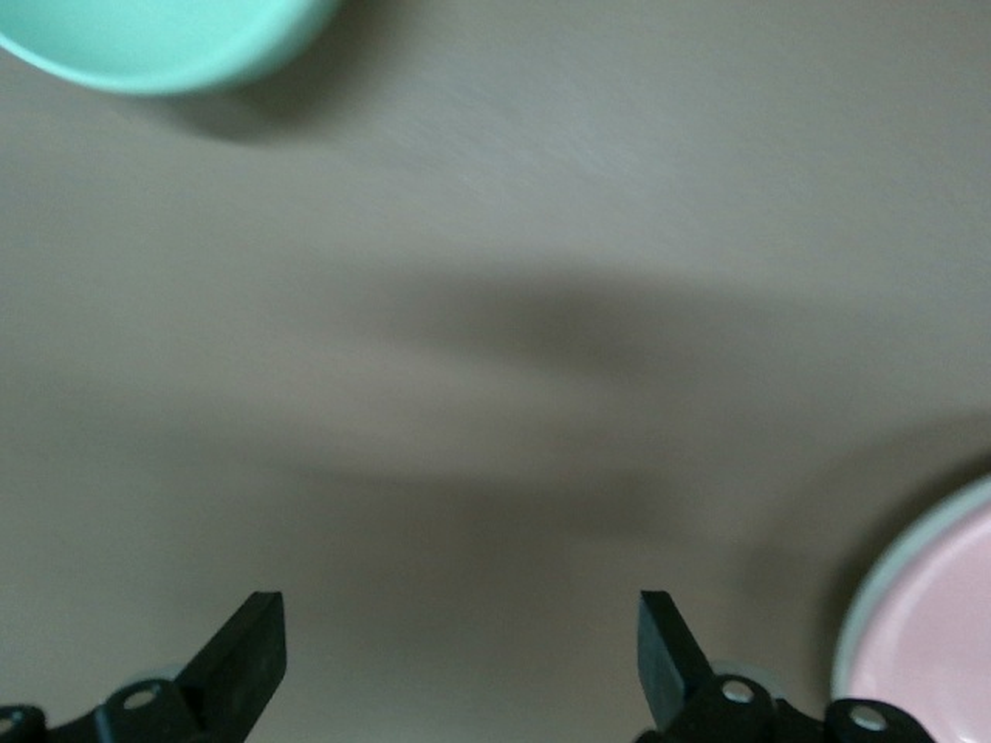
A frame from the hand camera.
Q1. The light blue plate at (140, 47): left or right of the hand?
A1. Left.

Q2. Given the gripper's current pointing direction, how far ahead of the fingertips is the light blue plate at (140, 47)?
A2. Approx. 5.1 cm.

